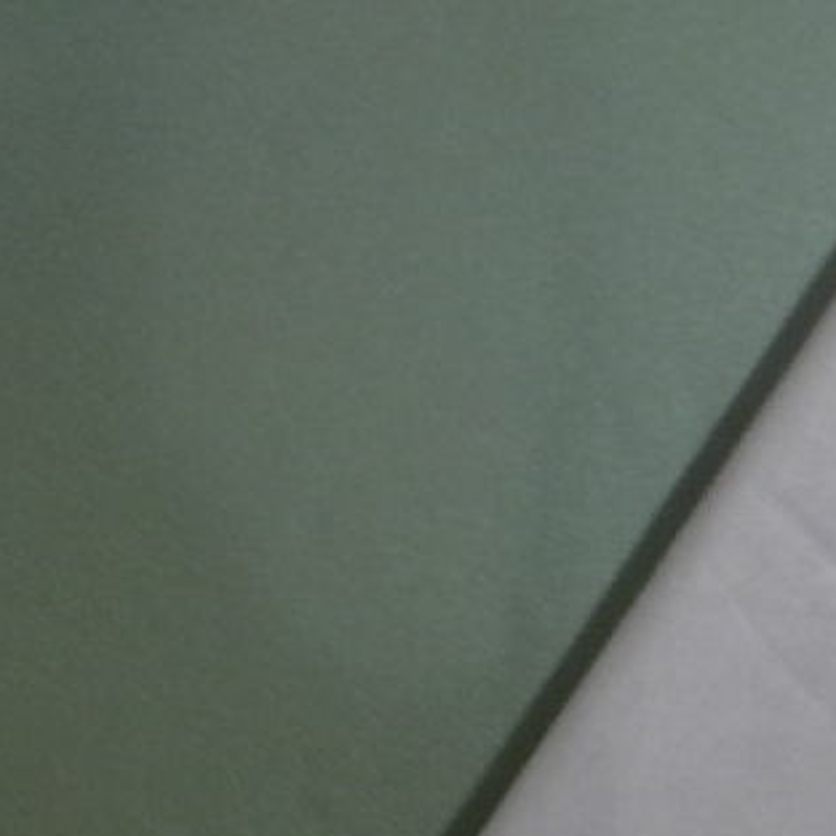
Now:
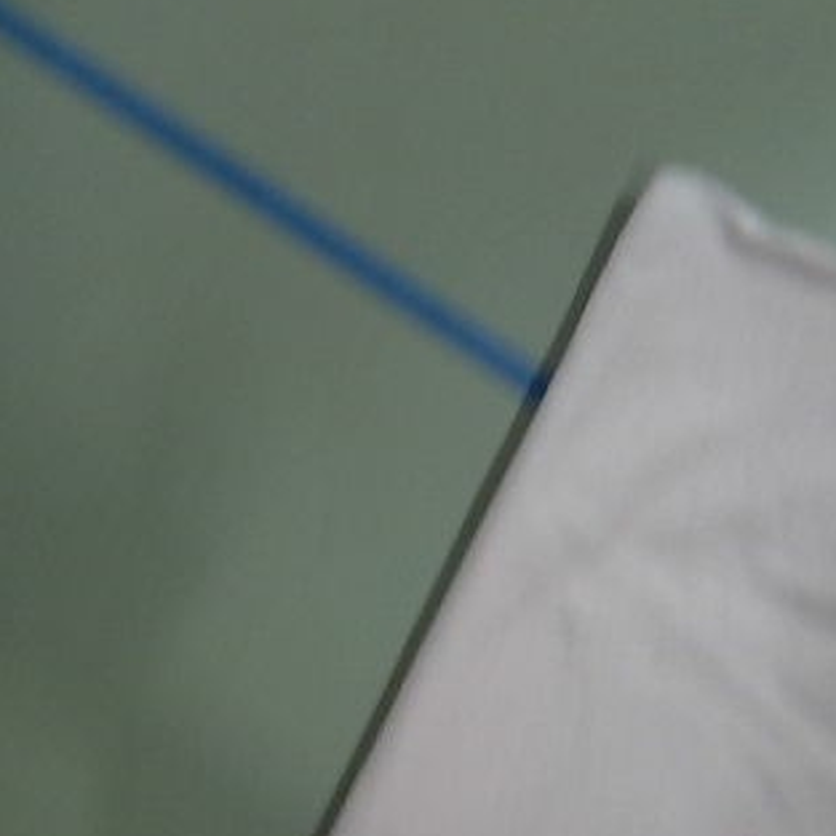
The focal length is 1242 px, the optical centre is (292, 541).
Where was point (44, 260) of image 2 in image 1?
out of view
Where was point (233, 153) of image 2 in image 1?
out of view
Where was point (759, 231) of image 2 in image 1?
out of view
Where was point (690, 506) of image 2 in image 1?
out of view
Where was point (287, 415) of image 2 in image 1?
out of view
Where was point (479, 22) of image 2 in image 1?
out of view
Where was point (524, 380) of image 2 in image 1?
out of view
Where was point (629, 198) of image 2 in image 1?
out of view
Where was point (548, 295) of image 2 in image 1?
out of view
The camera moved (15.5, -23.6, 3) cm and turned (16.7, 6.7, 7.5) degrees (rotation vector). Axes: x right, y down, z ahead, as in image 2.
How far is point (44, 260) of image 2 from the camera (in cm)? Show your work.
In image 1: out of view, so can't triangulate
Depth by eye ~ 31.0 cm
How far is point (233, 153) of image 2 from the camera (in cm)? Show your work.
In image 1: out of view, so can't triangulate
Depth by eye ~ 33.5 cm
